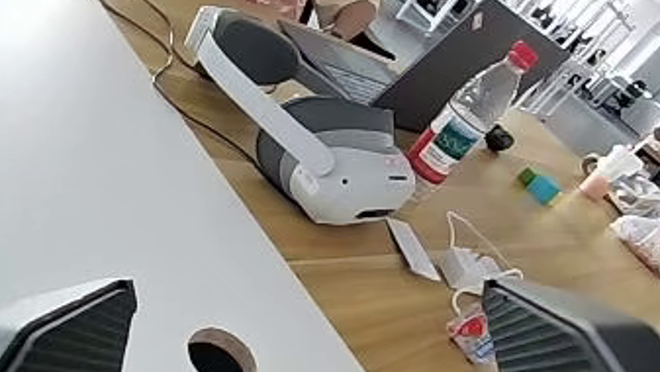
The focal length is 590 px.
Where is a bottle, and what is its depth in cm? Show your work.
Location: (480, 104)
Opposite edges: (455, 94), (490, 128)
Span in the image = sqrt((490 - 455)**2 + (128 - 94)**2) = 49 px
True span ~ 5.9 cm
Distance from the camera = focal length * true span / span in the image = 590 * 5.9 / 49 = 71.0 cm
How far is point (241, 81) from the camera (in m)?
0.529
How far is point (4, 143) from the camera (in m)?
0.395
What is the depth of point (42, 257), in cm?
34.7
